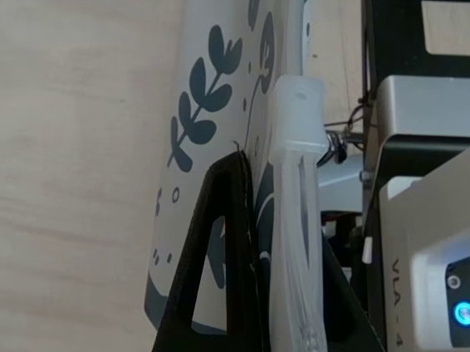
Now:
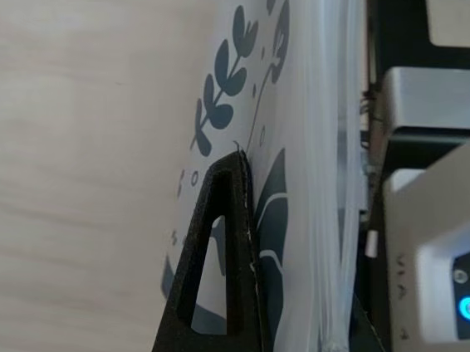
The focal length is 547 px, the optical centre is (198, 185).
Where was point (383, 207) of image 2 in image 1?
[378, 214]
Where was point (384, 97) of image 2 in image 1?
[380, 105]
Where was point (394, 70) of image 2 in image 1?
[389, 79]
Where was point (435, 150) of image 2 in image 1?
[431, 158]
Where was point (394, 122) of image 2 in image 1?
[389, 129]
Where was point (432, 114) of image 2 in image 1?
[426, 122]
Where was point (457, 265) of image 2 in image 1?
[451, 271]
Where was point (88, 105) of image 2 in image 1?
[90, 123]
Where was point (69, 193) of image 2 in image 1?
[72, 210]
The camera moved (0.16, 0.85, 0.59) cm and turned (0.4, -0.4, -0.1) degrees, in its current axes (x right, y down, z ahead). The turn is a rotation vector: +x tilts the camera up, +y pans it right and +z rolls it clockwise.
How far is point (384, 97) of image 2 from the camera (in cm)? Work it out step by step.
Match in image 1: (380, 105)
Lens distortion: small
Without the rotation = (380, 105) rotated by (-0.4, 0.4, 0.1) degrees = (384, 109)
Shift in y = 109 − 97 = 12 px
Pixels from centre = 109 − 185 = -76 px
Depth = (focal length × move down − pixels from centre × move ahead) ÷ shift = (547 × 0.85 − (-76) × 0.59) ÷ 12 = (464.95 − (-44.84)) ÷ 12 = 509.79 ÷ 12 = 42.5 cm
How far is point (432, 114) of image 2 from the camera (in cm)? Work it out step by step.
Match in image 1: (426, 122)
Lens distortion: small
Without the rotation = (426, 122) rotated by (-0.4, 0.4, 0.1) degrees = (430, 126)
Shift in y = 126 − 114 = 12 px
Pixels from centre = 126 − 185 = -59 px
Depth = (focal length × move down − pixels from centre × move ahead) ÷ shift = (547 × 0.85 − (-59) × 0.59) ÷ 12 = (464.95 − (-34.81)) ÷ 12 = 499.76 ÷ 12 = 41.6 cm
